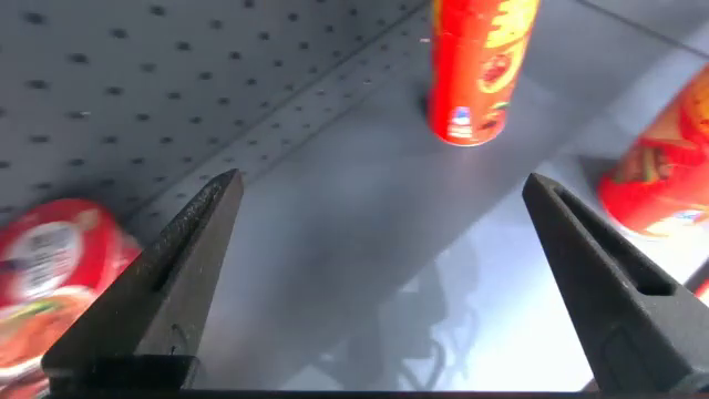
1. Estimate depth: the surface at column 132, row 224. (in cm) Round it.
approximately 29 centimeters
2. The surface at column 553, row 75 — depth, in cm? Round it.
approximately 35 centimeters
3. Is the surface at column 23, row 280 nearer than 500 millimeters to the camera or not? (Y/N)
Y
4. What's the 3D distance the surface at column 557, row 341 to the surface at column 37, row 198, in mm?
approximately 349 millimeters
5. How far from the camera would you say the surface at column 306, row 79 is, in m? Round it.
approximately 0.30 meters
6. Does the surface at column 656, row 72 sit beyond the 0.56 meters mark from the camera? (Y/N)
N
